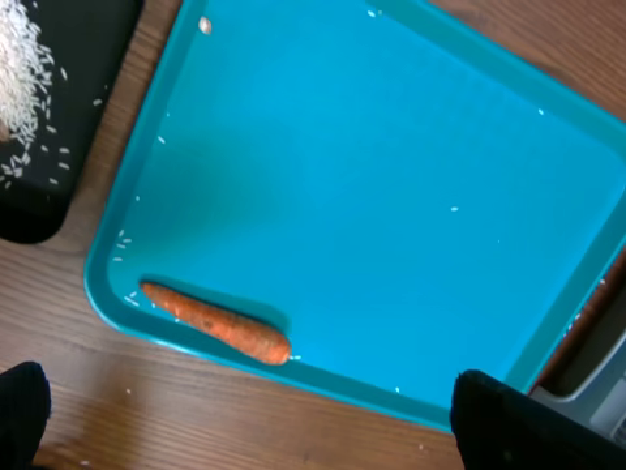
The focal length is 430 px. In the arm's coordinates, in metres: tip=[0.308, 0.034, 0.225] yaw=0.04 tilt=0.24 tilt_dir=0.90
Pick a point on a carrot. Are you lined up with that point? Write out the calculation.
Carrot: pixel (245, 333)
Where the gripper would land: (201, 198)
Gap right in the picture ~ 0.030 m
Gap up in the picture ~ -0.102 m
Picture right, in the arm's axes = (cos(yaw), sin(yaw)) = (cos(0.04), sin(0.04)) = (0.999, 0.040)
Picture up, in the arm's axes = (-sin(yaw), cos(yaw)) = (-0.040, 0.999)
Move = gap right * picture right + gap up * picture up = 0.030 * (0.999, 0.040) + (-0.102) * (-0.040, 0.999) = (0.034, -0.101) m
Target = tip + move = (0.308, 0.034) + (0.034, -0.101) = (0.342, -0.067) m
Length of the move = sqrt(0.034**2 + (-0.101)**2) = 0.107 m
Lined up (within 0.02 m)? 0.107 >= 0.02, so no
